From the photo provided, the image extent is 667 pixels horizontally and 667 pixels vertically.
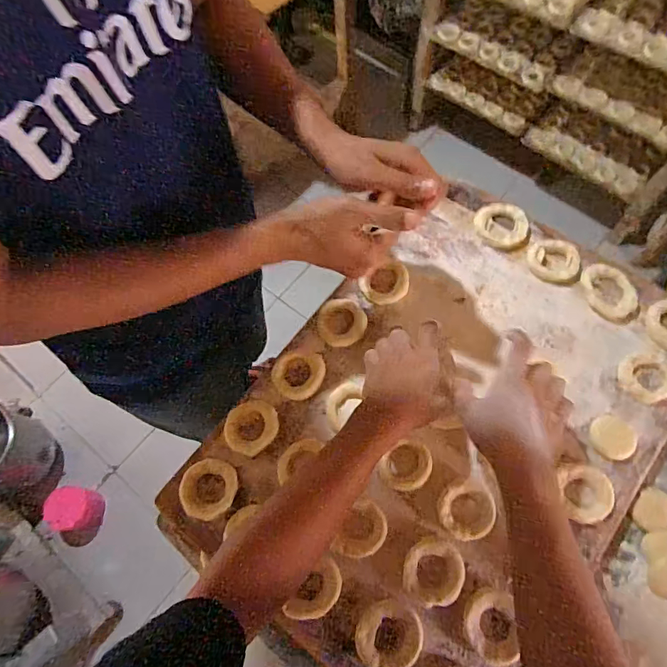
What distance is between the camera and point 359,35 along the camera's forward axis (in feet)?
5.593

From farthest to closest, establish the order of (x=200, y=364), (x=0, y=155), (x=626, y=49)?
(x=626, y=49) > (x=200, y=364) > (x=0, y=155)

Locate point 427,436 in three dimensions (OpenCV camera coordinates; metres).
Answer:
(0.109, 0.121, 0.514)

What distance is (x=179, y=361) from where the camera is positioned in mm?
693

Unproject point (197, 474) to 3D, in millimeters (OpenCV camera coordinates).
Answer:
(-155, 163, 508)

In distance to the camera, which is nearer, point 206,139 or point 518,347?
point 518,347

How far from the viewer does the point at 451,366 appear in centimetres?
54.6

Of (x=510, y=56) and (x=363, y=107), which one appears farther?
(x=363, y=107)

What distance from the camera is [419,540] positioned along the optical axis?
0.476 meters

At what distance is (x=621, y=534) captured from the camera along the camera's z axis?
49.8 centimetres

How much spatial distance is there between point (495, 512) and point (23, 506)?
1.420 meters

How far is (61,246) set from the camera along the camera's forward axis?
0.426 metres

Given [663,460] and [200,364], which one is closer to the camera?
[663,460]

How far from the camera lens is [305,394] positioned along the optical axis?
0.550 m

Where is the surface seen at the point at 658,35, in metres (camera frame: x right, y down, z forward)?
(0.815, -0.741, 1.168)

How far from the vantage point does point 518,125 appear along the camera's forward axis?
1607mm

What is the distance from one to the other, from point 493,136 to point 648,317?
5.094 ft

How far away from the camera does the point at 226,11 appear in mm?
529

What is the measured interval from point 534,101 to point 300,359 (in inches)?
58.08

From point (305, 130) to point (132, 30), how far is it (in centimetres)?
17.4

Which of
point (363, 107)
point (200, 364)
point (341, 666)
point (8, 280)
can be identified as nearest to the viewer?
point (8, 280)

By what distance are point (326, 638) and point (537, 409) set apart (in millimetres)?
313
